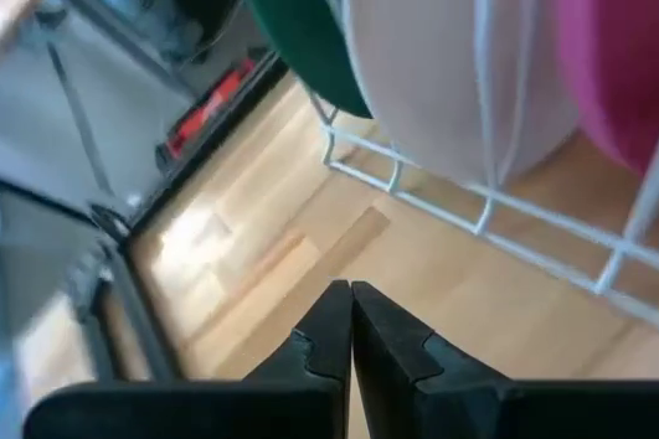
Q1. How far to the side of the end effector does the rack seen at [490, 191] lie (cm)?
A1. right: 10.2

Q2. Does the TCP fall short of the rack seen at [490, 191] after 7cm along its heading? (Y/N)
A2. Y

